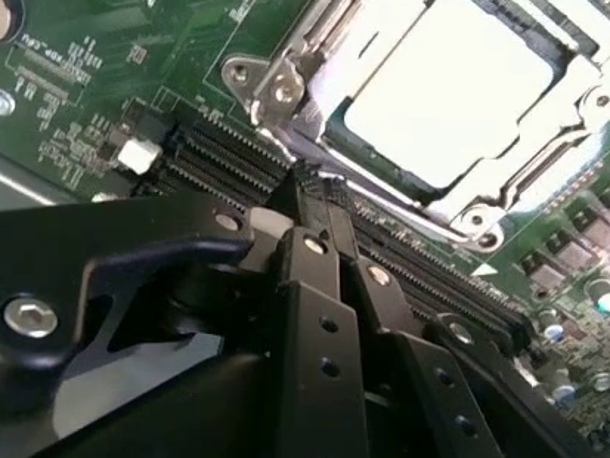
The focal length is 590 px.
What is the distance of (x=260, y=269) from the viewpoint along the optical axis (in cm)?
11.2

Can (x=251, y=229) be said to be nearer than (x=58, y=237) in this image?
No

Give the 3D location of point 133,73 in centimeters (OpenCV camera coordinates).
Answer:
(-4.7, -4.3, 15.9)

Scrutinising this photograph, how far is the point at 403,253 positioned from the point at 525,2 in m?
0.080

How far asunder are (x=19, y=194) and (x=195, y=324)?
94 millimetres

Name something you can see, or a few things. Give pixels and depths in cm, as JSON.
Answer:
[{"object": "silver cpu cover", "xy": [302, 33], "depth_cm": 14.9}]

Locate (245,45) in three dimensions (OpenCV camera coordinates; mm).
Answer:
(-16, -49, 155)

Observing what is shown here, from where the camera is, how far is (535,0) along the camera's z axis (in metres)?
0.148

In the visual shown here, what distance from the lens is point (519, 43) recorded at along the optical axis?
0.485 ft

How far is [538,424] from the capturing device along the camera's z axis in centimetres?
10.1

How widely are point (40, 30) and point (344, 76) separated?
8.2 centimetres

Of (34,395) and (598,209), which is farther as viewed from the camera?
(598,209)

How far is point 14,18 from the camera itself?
0.146m

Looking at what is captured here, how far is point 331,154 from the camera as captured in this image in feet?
0.552

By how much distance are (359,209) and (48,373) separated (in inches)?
5.06

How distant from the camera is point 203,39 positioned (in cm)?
15.4

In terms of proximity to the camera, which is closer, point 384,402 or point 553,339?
point 384,402

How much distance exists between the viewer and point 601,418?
9.43 inches
